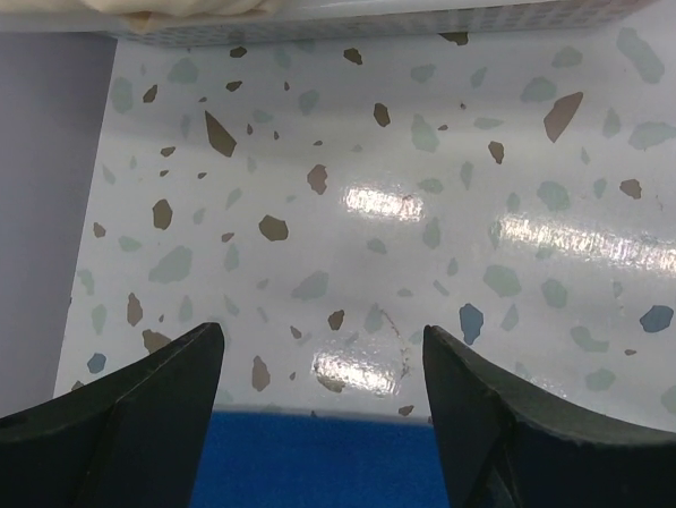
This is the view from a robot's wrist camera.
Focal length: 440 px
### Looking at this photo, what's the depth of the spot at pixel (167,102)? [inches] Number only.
11.1

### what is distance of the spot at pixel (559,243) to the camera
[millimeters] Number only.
224

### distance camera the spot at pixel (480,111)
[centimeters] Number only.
23.5

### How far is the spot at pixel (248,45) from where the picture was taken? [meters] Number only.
0.268

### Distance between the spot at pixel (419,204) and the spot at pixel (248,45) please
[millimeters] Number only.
142

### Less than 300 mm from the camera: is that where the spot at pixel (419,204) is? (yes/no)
yes

